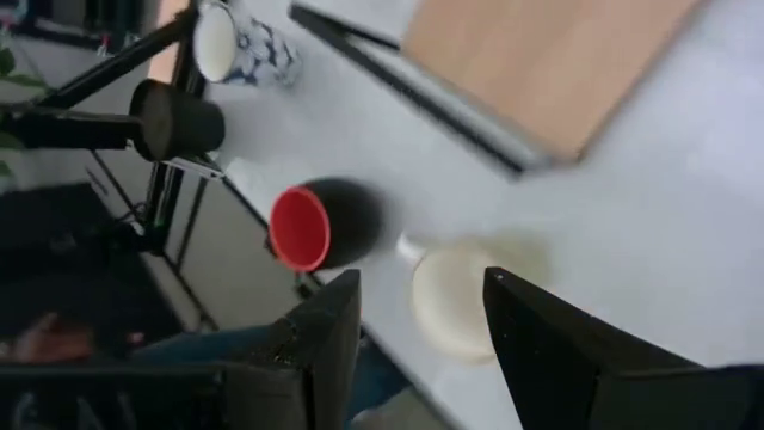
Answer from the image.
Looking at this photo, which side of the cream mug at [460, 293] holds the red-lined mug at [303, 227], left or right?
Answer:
left
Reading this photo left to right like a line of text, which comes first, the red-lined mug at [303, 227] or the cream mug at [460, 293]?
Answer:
the red-lined mug
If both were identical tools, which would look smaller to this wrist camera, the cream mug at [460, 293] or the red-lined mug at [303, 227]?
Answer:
the red-lined mug
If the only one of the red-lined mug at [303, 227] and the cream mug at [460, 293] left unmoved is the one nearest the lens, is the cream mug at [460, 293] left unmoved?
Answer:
yes
